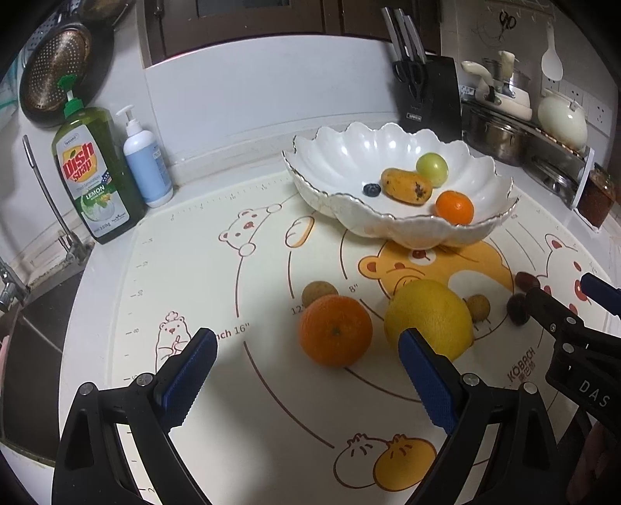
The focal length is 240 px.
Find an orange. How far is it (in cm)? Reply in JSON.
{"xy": [335, 330], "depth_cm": 13.3}
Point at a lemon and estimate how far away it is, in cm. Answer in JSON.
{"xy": [425, 305], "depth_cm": 12.3}
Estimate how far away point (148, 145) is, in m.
0.28
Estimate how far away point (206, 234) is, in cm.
27.5
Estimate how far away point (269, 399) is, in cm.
14.1
